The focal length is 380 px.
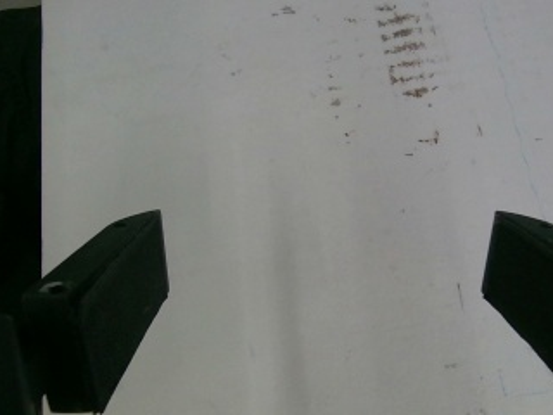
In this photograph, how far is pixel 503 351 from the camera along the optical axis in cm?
20.9

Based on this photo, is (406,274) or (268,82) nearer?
(406,274)

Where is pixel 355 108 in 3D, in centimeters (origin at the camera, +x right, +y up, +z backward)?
(5.1, 6.4, -24.0)

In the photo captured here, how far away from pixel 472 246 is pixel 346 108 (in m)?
0.116

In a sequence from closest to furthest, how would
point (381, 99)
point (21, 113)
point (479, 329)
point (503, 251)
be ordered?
point (503, 251) < point (479, 329) < point (381, 99) < point (21, 113)

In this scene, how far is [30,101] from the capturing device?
1.114 feet

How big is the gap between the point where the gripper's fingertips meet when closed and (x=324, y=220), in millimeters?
113

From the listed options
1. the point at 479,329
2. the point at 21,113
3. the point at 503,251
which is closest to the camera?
the point at 503,251

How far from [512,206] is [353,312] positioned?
120 mm

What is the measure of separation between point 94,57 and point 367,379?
0.847 ft

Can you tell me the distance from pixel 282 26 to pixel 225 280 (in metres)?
0.171

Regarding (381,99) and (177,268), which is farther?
(381,99)

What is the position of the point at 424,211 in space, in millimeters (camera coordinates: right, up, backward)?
(90, -3, -226)

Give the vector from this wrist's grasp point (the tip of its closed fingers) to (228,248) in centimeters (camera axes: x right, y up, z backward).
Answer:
(-4.0, -1.7, -10.8)

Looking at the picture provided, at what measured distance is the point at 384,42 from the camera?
25.0 centimetres

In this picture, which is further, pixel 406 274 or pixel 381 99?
pixel 381 99

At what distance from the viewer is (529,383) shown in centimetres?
20.6

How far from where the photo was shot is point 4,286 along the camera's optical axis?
33.1 cm

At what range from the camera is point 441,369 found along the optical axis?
0.207 meters

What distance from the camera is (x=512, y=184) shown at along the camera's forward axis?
0.757ft

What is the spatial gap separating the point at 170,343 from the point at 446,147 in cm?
20.3

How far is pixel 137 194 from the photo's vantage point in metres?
0.227

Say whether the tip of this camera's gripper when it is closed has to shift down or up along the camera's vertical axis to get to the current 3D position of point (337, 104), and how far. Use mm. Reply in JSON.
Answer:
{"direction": "up", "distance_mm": 73}

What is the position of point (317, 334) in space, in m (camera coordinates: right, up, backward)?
(0.023, -0.071, -0.210)

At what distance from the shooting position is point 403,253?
0.221 m

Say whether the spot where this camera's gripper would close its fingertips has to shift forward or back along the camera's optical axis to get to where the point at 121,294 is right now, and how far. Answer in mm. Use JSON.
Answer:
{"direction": "back", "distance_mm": 35}

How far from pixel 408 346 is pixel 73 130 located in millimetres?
238
